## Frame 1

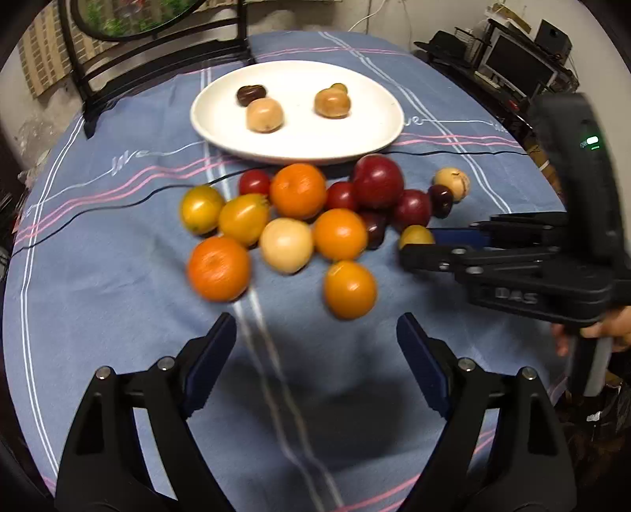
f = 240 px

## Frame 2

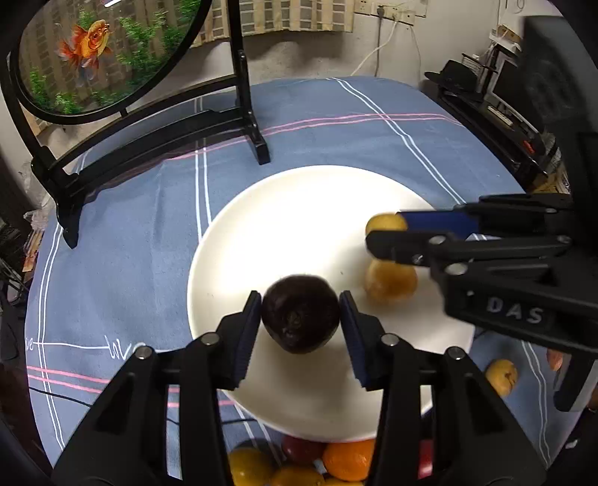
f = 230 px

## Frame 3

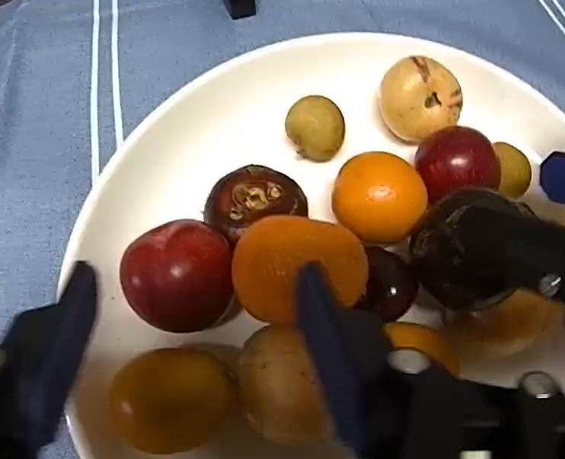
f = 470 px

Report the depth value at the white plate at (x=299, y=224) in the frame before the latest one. Roughly 228 millimeters from the viewpoint.
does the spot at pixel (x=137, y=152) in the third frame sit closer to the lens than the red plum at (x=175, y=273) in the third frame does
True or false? False.
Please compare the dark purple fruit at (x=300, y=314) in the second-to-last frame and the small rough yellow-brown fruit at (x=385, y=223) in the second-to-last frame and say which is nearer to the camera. The closer one is the dark purple fruit.
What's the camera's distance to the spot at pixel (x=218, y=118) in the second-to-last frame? The spot at pixel (x=218, y=118) in the second-to-last frame sits about 284 millimeters away.
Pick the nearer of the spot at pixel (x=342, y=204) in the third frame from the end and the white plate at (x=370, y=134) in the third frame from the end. The spot at pixel (x=342, y=204) in the third frame from the end is closer to the camera.
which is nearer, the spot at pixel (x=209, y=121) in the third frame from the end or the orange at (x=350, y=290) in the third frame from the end The orange at (x=350, y=290) in the third frame from the end.
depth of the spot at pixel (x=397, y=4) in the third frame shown It's 264 millimeters away.
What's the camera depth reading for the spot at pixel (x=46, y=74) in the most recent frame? Its depth is about 239 millimeters.
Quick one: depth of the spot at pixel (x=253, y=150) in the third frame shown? 208 millimeters, roughly.
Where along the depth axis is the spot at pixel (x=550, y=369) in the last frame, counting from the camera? Roughly 177 millimeters from the viewpoint.
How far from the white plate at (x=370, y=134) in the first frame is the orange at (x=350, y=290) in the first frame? It comes to 195 millimeters.
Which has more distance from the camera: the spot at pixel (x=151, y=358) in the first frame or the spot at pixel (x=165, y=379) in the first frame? The more distant is the spot at pixel (x=151, y=358) in the first frame.
